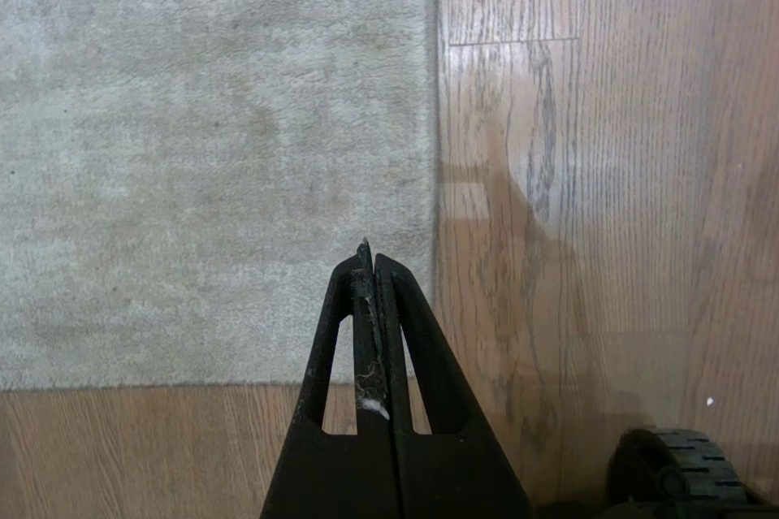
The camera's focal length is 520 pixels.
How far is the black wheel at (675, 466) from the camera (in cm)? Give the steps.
Actual size ≈ 12.4 cm
Endpoints: (609, 467), (731, 466)
Size in pixels = √((731 - 609)² + (467 - 466)²) = 122 px
Distance = focal length × actual size / size in pixels = 520 × 12.4 / 122 = 52.9 cm
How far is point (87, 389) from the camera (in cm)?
59.7
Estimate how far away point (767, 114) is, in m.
0.511
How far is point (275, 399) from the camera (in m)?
0.589
